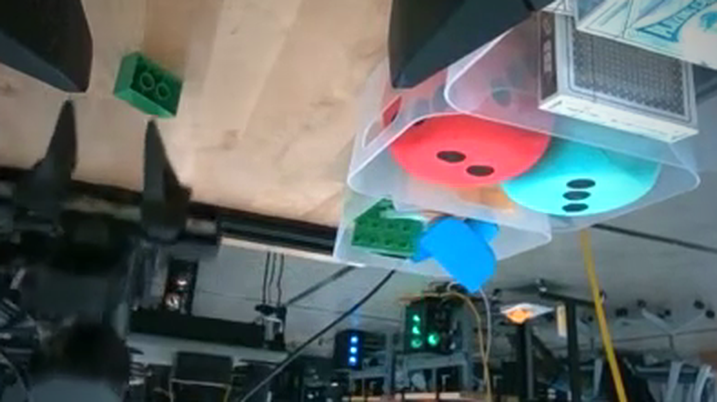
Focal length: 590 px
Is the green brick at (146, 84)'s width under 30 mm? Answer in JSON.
{"estimate": false}

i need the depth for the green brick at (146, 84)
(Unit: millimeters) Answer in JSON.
{"estimate_mm": 467}

